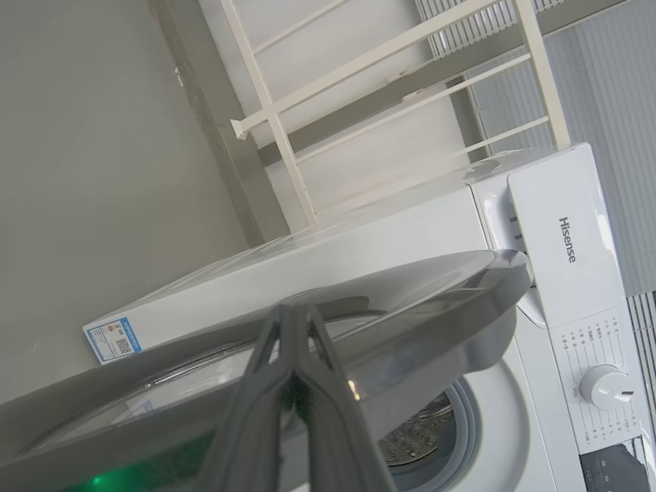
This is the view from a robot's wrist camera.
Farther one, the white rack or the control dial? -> the white rack
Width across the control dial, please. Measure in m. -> about 0.062 m
